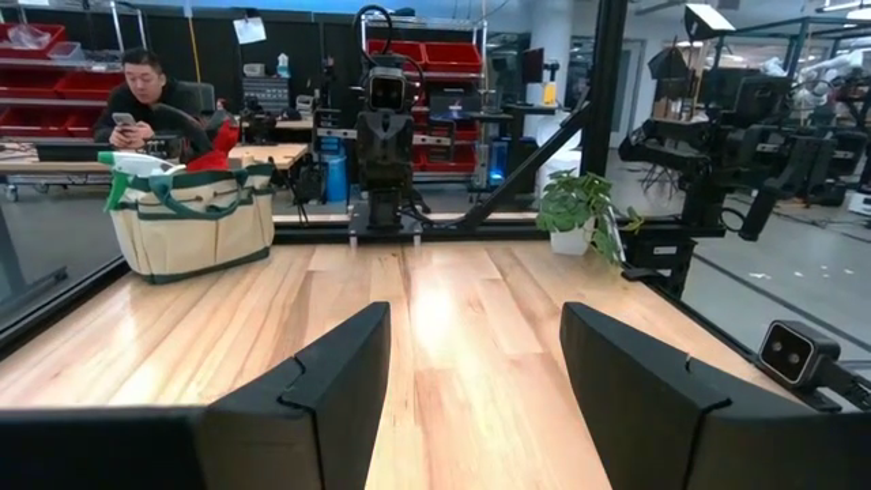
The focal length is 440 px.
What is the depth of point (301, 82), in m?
4.64
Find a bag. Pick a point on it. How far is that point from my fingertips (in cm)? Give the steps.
Where the fingertips would meet: pixel (480, 325), depth ~ 11.0 cm
Bag: pixel (192, 218), depth ~ 56.0 cm
Ahead = object depth - fingertip depth = 56.0 - 11.0 = 45.0 cm
Right of the fingertips ~ -32.6 cm
Down from the fingertips ~ -5.8 cm
Distance = sqrt(ahead**2 + right**2 + down**2) = sqrt(45.0**2 + (-32.6)**2 + (-5.8)**2) = 55.9 cm
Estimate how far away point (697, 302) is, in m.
2.52
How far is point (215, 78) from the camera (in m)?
4.51
